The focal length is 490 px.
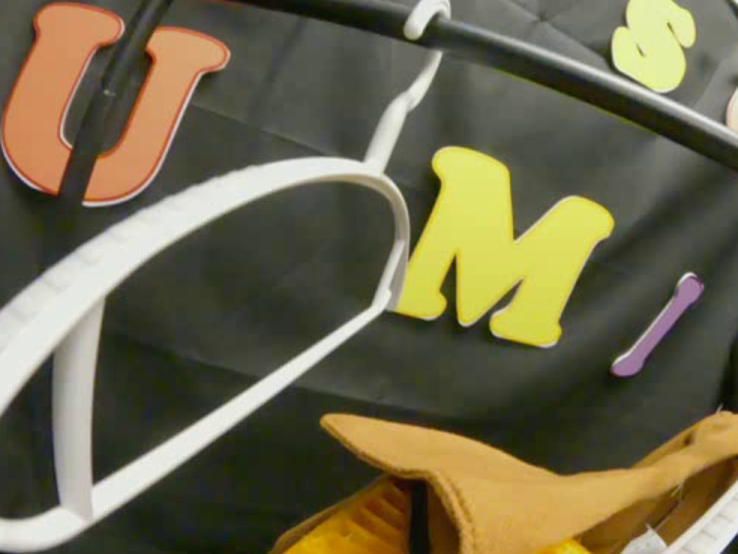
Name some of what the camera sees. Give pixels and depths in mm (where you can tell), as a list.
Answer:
- black rail [618, 104]: 146 mm
- bare white hanger [80, 313]
- brown garment [530, 491]

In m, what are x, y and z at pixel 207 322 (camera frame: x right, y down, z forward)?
(-0.204, 0.064, 0.584)

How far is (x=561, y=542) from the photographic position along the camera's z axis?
0.09 metres

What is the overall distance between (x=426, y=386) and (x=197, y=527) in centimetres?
48.8

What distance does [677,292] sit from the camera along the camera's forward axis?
76.4 cm

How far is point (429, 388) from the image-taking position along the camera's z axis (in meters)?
0.69

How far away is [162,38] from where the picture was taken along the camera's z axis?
18.70 inches

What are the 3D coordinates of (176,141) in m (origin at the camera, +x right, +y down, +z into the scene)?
(-0.233, -0.175, 0.522)

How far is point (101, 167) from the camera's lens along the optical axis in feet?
1.66

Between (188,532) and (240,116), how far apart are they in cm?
73.6

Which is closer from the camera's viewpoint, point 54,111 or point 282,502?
point 54,111

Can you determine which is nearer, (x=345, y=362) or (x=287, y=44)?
(x=287, y=44)

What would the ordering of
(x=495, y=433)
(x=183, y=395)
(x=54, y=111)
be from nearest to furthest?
(x=54, y=111) → (x=183, y=395) → (x=495, y=433)

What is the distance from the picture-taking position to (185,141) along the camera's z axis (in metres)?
0.53

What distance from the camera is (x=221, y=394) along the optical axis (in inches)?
24.21

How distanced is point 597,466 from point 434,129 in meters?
0.80

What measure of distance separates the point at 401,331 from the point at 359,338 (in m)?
0.06

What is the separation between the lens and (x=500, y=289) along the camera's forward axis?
2.170ft
